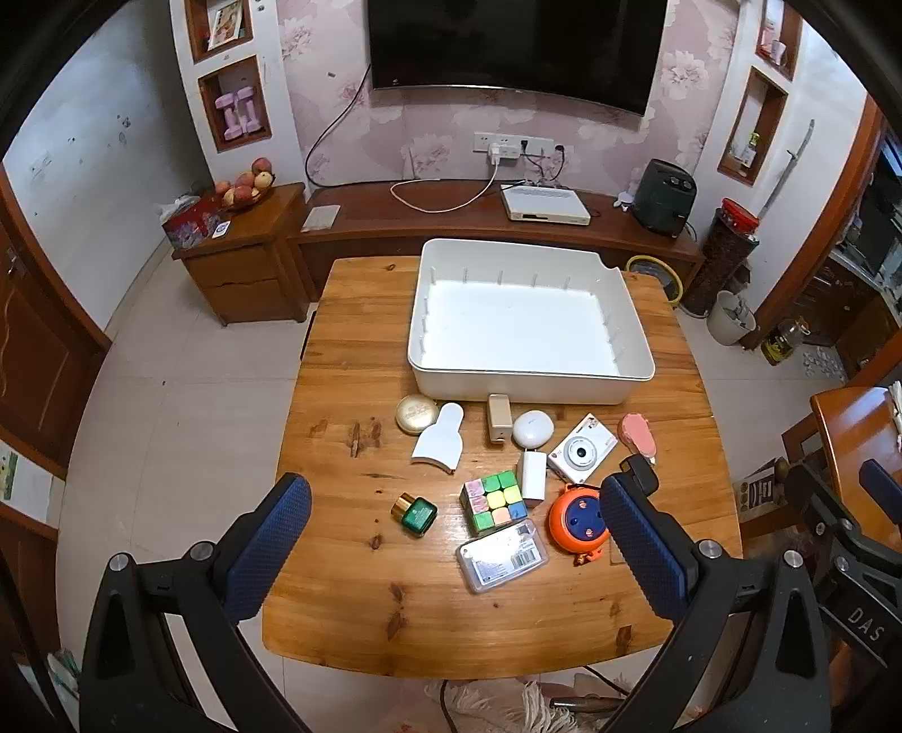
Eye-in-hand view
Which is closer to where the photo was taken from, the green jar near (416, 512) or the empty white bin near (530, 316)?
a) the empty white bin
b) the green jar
b
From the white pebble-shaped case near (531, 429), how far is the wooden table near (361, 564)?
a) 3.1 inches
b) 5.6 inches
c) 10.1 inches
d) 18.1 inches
c
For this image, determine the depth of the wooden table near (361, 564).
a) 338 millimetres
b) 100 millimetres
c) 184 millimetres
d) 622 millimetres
a
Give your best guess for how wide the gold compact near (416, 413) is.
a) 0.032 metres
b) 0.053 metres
b
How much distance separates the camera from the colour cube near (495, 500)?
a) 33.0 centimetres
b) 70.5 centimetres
a
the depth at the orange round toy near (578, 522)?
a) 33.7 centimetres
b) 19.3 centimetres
a
